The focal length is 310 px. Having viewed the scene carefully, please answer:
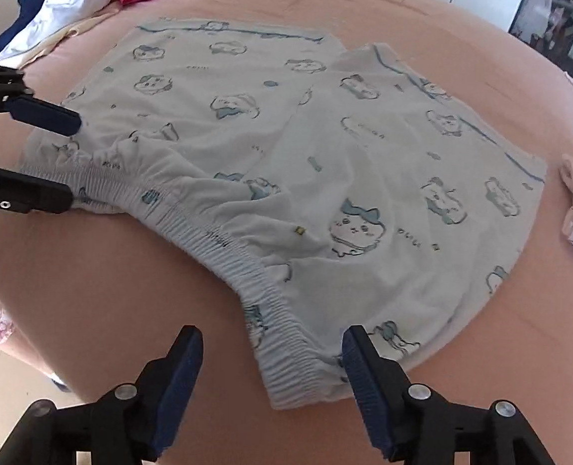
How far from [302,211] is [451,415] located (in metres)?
0.125

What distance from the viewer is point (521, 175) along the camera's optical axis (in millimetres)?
231

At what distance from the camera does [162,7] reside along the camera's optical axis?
392mm

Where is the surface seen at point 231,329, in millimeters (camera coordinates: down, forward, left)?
(44, 134, 25)

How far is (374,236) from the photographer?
6.40 inches

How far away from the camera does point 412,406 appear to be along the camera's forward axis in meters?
0.065

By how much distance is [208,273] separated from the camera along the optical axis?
147mm

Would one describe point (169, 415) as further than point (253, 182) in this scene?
No

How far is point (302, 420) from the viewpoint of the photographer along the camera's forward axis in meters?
0.114

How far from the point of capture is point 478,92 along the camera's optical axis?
318mm

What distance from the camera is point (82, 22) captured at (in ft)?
1.089

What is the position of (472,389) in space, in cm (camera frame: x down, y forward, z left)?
(8.1, 12.4, -9.9)

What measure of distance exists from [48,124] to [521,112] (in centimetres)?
53.4

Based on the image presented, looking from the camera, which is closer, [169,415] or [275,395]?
[169,415]

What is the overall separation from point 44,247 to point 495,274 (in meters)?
0.283

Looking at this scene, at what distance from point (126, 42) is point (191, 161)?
0.908ft

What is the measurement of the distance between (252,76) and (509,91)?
0.411m

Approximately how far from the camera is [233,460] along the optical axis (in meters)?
0.102

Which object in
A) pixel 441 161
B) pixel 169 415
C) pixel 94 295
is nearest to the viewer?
pixel 169 415

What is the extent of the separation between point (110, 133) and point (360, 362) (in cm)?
22.0

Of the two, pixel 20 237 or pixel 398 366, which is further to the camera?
pixel 20 237

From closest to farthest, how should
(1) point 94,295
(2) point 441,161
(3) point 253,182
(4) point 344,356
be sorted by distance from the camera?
(4) point 344,356 < (1) point 94,295 < (3) point 253,182 < (2) point 441,161

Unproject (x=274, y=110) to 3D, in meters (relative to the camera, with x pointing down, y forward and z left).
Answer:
(-0.094, 0.223, 0.008)
